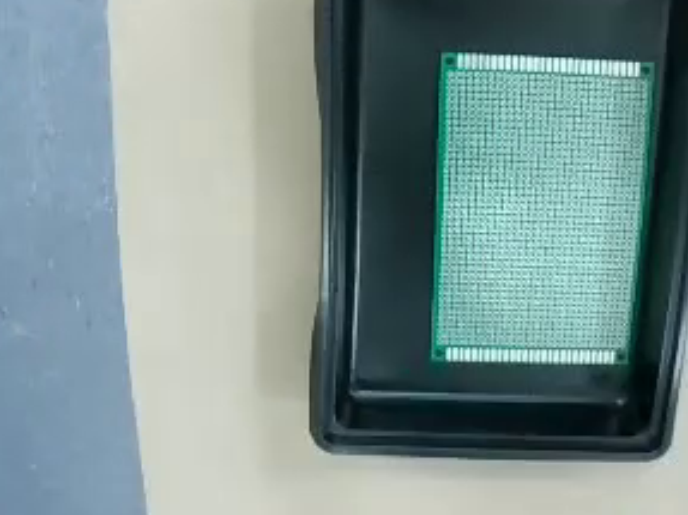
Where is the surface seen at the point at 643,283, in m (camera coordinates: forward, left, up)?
(0.319, -0.114, -0.010)

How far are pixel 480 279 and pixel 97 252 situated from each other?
1.049 meters

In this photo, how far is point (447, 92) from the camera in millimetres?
302

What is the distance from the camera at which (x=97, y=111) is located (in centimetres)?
122.3

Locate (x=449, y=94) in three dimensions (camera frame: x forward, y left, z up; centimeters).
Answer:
(30.2, -3.7, 5.8)

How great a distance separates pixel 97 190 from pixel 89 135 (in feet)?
0.272

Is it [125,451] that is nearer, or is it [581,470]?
[581,470]

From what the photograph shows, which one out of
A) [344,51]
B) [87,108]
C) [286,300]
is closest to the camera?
[344,51]

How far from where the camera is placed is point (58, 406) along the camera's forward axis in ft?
4.424

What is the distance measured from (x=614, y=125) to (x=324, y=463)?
173 millimetres

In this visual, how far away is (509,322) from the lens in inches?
12.86

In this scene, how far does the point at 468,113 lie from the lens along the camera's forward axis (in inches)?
11.99

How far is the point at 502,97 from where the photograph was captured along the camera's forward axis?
30.3cm

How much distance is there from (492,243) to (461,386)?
0.188 ft

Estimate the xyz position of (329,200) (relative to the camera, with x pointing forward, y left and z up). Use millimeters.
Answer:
(286, 5, 19)

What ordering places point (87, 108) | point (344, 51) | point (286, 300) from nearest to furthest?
point (344, 51), point (286, 300), point (87, 108)

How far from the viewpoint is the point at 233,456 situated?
34.0 cm

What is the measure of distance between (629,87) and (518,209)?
6.1 centimetres

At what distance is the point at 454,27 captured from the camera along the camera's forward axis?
11.63 inches

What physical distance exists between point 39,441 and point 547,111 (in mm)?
1259

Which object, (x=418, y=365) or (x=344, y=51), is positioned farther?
(x=418, y=365)

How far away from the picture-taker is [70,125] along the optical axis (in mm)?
1229
